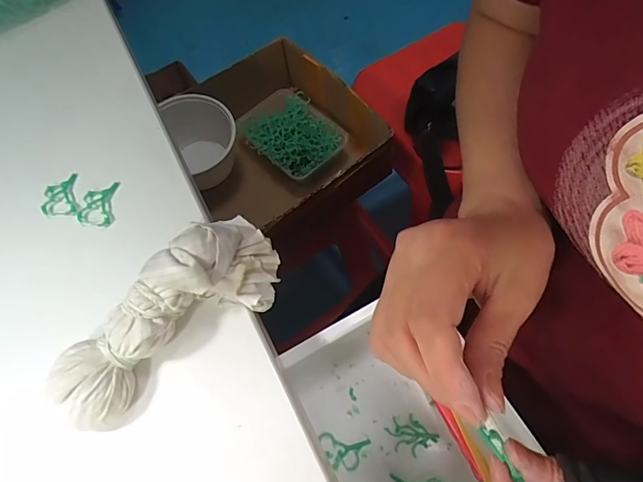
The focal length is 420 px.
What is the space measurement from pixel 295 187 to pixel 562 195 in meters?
0.478

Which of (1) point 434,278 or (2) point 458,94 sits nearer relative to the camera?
(1) point 434,278

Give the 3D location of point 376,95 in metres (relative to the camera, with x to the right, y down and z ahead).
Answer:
(0.095, -0.251, 0.724)

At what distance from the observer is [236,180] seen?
2.208ft

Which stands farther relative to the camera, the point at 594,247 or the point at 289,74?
the point at 289,74

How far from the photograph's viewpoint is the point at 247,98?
768 millimetres

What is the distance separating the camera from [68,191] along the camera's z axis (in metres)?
0.349

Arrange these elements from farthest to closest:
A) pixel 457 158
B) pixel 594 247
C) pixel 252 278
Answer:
1. pixel 457 158
2. pixel 252 278
3. pixel 594 247

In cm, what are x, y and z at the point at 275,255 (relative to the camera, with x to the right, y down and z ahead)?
(-3.2, 1.0, 29.1)

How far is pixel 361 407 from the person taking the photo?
346 mm

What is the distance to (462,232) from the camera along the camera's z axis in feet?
0.609

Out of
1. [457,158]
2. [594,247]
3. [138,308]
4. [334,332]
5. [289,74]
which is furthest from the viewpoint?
[289,74]

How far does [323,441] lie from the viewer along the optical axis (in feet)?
1.109

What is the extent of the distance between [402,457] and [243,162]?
18.99 inches

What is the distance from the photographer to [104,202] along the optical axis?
340 millimetres

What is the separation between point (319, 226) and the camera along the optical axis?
0.614m

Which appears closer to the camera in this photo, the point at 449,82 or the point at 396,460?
the point at 396,460

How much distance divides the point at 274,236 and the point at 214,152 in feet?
0.824

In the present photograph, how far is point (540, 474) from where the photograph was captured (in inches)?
8.30

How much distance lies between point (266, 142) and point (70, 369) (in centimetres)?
46.9

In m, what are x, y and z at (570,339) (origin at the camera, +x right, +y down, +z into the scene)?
(0.150, 0.060, 0.252)

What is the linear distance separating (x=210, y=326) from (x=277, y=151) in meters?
0.407

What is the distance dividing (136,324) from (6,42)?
0.442 m
